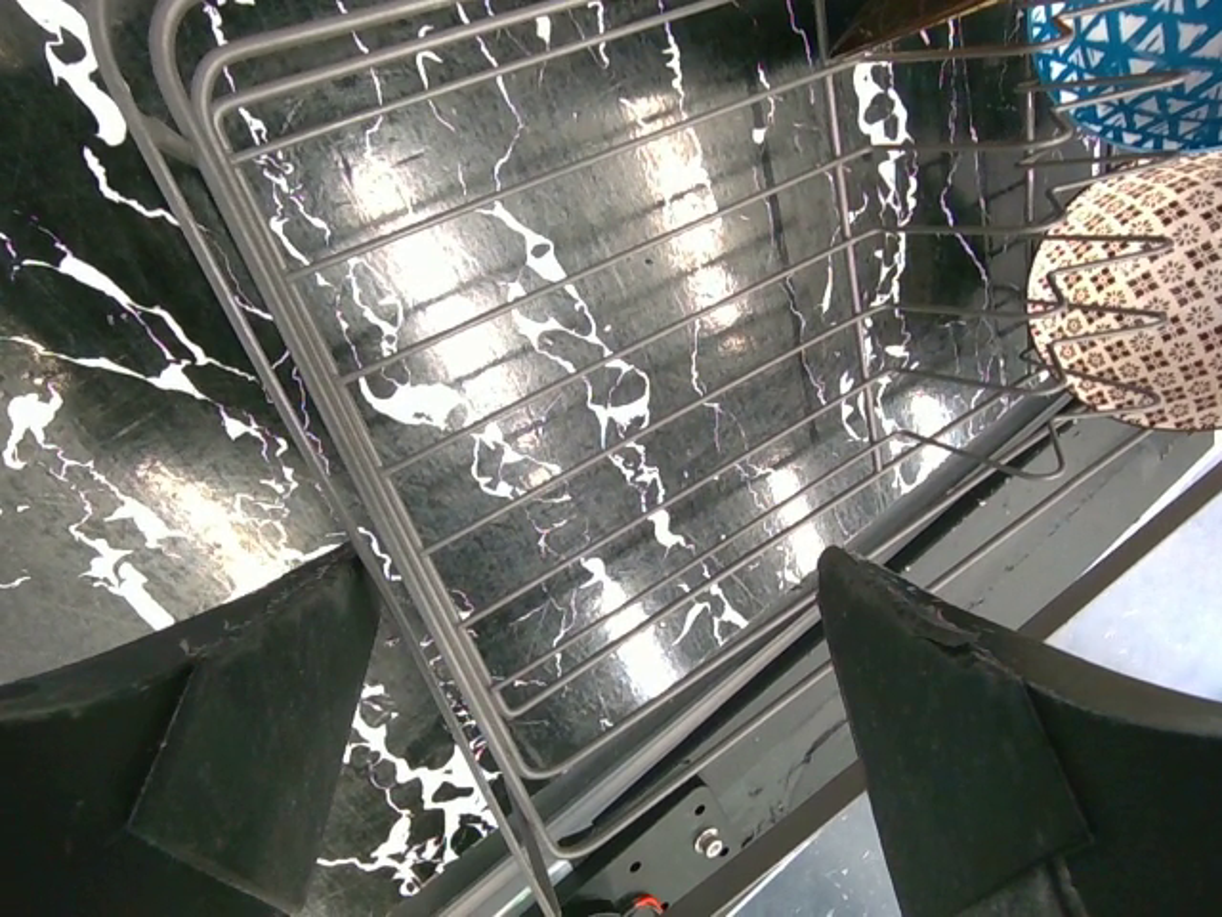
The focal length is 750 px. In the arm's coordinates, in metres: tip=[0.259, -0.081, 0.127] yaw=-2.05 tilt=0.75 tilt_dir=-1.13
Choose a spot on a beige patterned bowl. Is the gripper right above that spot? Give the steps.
Beige patterned bowl: at (1138, 371)
Where the gripper would land: (433, 430)
Error right in the image ≈ 0.314 m
Error up in the image ≈ 0.008 m
Image right, in the arm's axes = (cos(yaw), sin(yaw)) = (cos(-2.05), sin(-2.05)) = (-0.461, -0.887)
Image up, in the arm's axes = (-sin(yaw), cos(yaw)) = (0.887, -0.461)
Move = error right · image right + error up · image up = 0.314 · (-0.461, -0.887) + 0.008 · (0.887, -0.461) = (-0.138, -0.282) m
Goal = tip + move = (0.259, -0.081) + (-0.138, -0.282) = (0.121, -0.363) m
Length of the move = √((-0.138)² + (-0.282)²) = 0.314 m
Lined up (within 0.02 m)? 0.314 ≥ 0.02, so no
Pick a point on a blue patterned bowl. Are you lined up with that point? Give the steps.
Blue patterned bowl: at (1152, 37)
Where the gripper would land: (433, 430)
Error right in the image ≈ 0.282 m
Error up in the image ≈ 0.143 m
Image right, in the arm's axes = (cos(yaw), sin(yaw)) = (cos(-2.05), sin(-2.05)) = (-0.461, -0.887)
Image up, in the arm's axes = (-sin(yaw), cos(yaw)) = (0.887, -0.461)
Move = error right · image right + error up · image up = 0.282 · (-0.461, -0.887) + 0.143 · (0.887, -0.461) = (-0.003, -0.316) m
Goal = tip + move = (0.259, -0.081) + (-0.003, -0.316) = (0.256, -0.397) m
Length of the move = √((-0.003)² + (-0.316)²) = 0.316 m
Lined up (within 0.02 m)? 0.316 ≥ 0.02, so no
